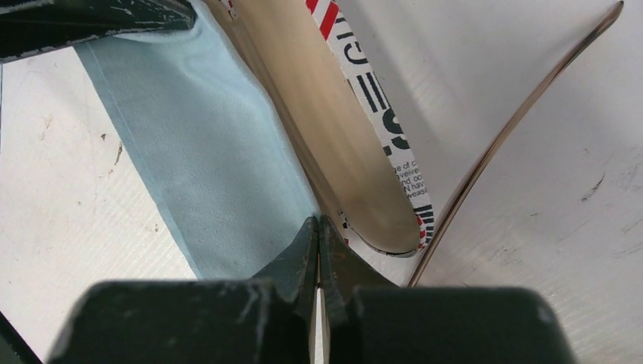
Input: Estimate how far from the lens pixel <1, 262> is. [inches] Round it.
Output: 11 inches
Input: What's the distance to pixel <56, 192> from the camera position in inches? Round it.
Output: 10 inches
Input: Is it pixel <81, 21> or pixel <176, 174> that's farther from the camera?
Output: Pixel <176, 174>
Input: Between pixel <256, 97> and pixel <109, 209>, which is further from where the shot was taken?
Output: Pixel <109, 209>
